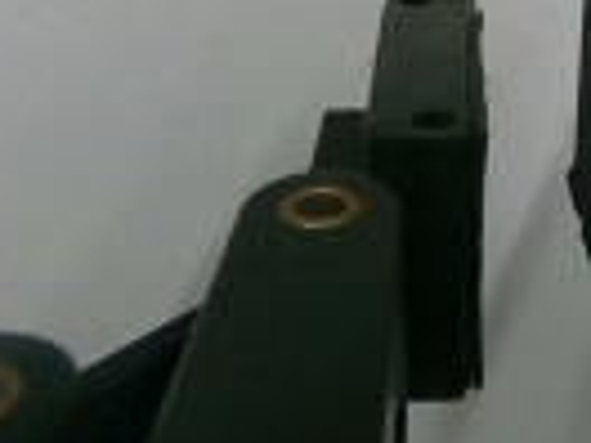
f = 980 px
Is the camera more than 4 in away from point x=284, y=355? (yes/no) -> no
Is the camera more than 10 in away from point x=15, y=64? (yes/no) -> no
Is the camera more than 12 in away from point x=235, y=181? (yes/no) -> no
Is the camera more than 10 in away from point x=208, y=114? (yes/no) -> no
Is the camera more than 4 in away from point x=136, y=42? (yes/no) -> yes
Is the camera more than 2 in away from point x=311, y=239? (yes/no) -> yes
